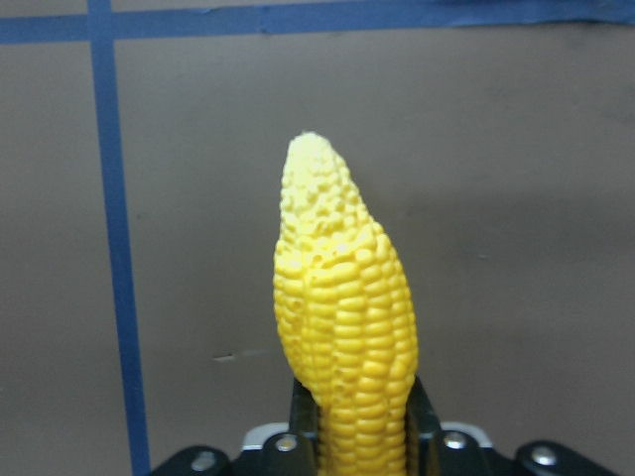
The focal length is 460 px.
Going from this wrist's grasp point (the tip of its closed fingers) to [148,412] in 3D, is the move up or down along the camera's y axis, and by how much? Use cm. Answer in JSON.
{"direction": "down", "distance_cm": 2.3}

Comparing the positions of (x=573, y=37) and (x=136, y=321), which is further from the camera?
(x=136, y=321)

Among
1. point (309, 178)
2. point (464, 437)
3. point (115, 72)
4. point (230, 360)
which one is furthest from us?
point (230, 360)

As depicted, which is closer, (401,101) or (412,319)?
(412,319)

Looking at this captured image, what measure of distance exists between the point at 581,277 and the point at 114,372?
0.670 feet

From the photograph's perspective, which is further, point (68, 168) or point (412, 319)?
point (68, 168)

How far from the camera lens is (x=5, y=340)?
0.21m

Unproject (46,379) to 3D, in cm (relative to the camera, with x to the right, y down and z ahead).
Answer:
(-13.1, 6.7, 21.6)

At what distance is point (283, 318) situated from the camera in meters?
0.14

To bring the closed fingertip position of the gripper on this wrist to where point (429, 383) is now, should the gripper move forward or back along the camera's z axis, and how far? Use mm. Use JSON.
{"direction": "forward", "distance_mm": 33}

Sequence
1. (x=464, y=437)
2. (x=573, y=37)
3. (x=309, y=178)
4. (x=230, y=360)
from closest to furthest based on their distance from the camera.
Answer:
1. (x=464, y=437)
2. (x=309, y=178)
3. (x=573, y=37)
4. (x=230, y=360)

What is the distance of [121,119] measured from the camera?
186mm

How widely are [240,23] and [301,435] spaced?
0.14 metres

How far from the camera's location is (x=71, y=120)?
0.19 m

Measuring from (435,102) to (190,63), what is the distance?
9.5 centimetres

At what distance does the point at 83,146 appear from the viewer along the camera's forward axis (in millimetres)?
190

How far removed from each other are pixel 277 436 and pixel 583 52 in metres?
0.16

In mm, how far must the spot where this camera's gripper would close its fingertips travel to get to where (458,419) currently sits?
62

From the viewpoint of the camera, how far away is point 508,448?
196 mm

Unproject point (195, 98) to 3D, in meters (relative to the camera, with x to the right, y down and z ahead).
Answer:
(-0.050, -0.055, 0.180)

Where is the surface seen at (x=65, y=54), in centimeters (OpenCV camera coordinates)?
(-10.2, -7.3, 18.3)

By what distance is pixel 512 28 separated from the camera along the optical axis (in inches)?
6.36

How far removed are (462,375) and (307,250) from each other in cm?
9.8

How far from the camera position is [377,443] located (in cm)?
14.0

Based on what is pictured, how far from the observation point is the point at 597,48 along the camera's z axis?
0.16 m

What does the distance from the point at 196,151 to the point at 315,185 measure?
0.07m

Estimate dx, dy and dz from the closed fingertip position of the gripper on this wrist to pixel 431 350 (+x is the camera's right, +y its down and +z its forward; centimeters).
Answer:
(3.3, -1.1, 3.0)
